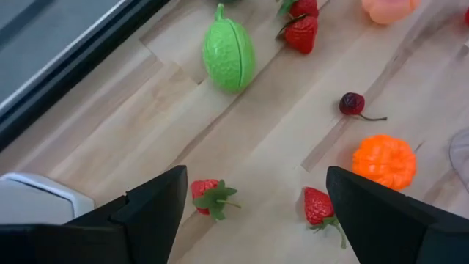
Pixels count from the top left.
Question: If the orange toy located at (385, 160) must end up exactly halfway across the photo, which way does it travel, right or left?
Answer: left

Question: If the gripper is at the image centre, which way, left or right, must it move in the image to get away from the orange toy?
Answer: left

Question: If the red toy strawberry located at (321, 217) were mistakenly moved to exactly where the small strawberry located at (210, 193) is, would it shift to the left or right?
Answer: left

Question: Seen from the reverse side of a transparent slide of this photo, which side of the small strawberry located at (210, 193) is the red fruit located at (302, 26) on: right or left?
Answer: left

